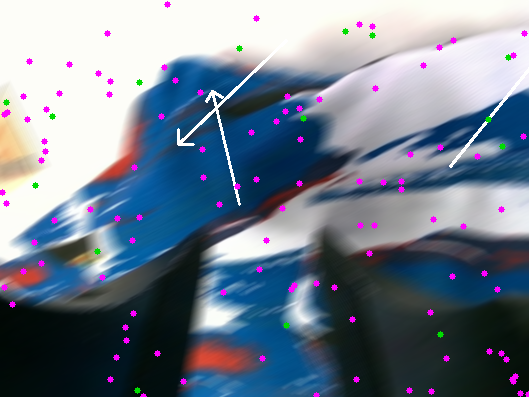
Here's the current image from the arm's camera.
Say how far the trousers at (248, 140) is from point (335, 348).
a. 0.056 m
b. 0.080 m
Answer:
b.
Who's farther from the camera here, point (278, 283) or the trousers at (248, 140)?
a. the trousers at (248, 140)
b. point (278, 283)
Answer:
b.
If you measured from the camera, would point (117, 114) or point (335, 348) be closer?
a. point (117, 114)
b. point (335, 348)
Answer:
b.
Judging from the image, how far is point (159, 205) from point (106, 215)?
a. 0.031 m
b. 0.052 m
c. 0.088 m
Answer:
b.
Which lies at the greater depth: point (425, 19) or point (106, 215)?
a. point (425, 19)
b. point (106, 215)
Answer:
b.
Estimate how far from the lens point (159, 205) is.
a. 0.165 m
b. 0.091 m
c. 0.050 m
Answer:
a.
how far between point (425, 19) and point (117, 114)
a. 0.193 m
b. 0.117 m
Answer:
a.
